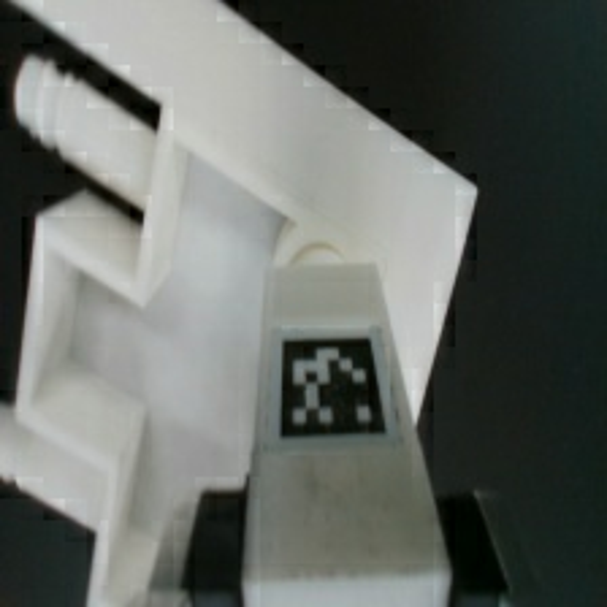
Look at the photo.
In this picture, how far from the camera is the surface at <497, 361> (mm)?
around 165 millimeters
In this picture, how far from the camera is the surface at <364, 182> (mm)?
around 126 millimeters
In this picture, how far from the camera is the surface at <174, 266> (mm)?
around 159 millimeters
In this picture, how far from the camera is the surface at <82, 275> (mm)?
around 160 millimeters
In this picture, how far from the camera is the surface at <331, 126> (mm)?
around 123 millimeters
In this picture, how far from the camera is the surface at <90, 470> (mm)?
around 159 millimeters
